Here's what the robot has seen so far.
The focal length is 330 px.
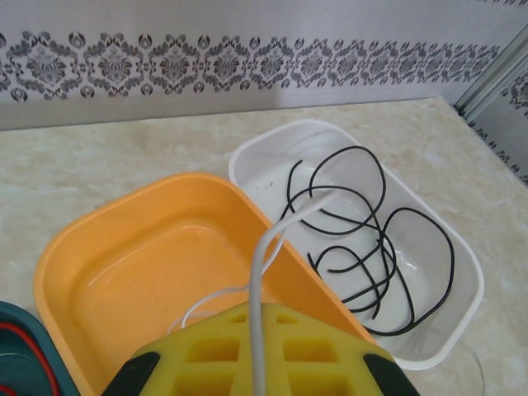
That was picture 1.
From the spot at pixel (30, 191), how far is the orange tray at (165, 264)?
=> Estimated: 14.7cm.
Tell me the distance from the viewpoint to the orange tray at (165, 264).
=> Its depth is about 28.9cm.
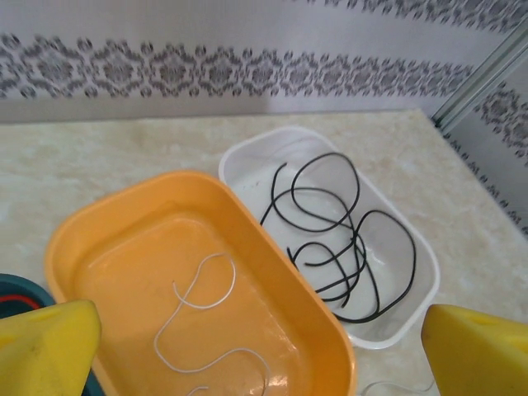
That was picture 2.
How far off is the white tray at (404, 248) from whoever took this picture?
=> Estimated at 36.8cm.
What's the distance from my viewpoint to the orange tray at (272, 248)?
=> Looks like 28.7cm.
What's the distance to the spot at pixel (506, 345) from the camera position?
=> About 6.8cm.
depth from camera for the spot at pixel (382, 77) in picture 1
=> Around 49.5cm.
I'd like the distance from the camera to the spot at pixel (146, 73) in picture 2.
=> Roughly 36.8cm from the viewpoint.
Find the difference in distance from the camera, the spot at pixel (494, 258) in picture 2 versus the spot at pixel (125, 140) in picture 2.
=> Roughly 8.2cm.
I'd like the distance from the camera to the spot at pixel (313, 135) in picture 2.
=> The camera is 40.1cm from the spot at pixel (313, 135) in picture 2.
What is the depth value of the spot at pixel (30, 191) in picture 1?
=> The depth is 30.2cm.
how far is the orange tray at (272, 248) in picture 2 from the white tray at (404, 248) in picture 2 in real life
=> I'd say 17.4cm.
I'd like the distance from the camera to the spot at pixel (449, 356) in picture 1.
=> It's about 31.4cm away.
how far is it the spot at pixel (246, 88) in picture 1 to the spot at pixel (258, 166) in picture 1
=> Straight line: 11.9cm.
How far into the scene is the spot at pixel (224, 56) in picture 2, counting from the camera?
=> The camera is 38.8cm from the spot at pixel (224, 56) in picture 2.
